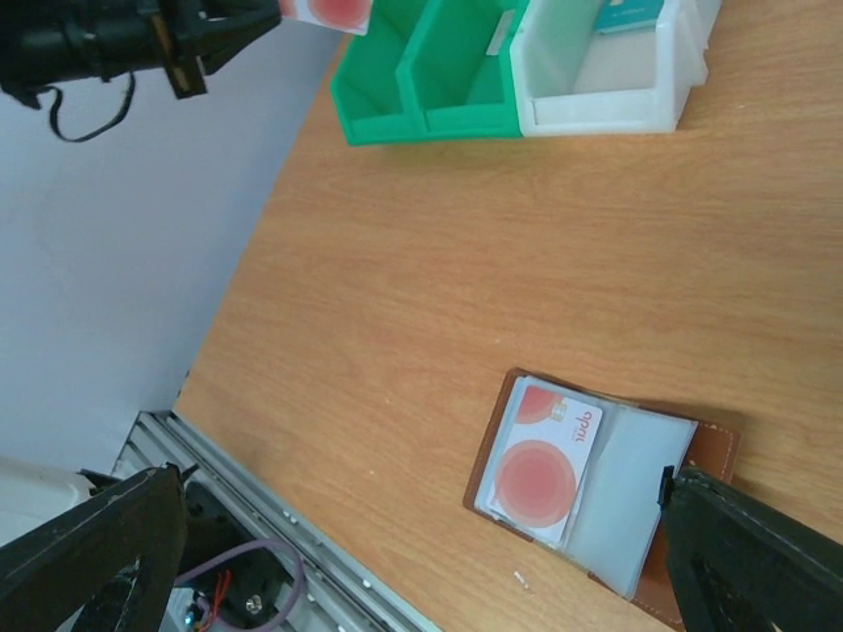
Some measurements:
Which vertical edge of the frame is the closest one to the card holder at pixel (639, 440), right or left?
Answer:
right
Would the centre of the photo get closer to the wallet if the wallet were nudged slightly leftward?
Answer:
yes
With x increasing rightward, is the step dx from the wallet to the image centre positive?
Answer:
no
